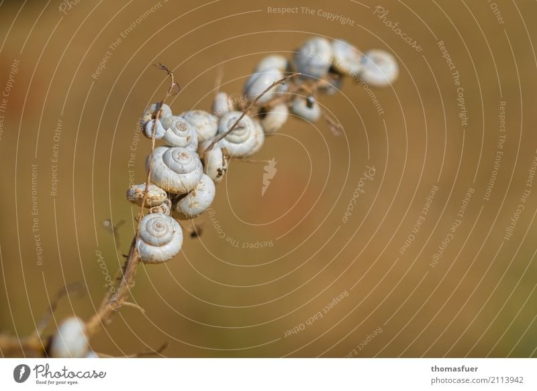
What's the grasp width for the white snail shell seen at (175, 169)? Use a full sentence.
To grasp the white snail shell seen at (175, 169), the gripper must open about 1.4 centimeters.
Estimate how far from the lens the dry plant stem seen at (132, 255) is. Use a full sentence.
The z-distance from the camera to the dry plant stem seen at (132, 255) is 18.8 centimeters.
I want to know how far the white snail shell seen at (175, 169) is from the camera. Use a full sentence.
From the viewpoint of this photo, the white snail shell seen at (175, 169) is 18.9 centimeters away.
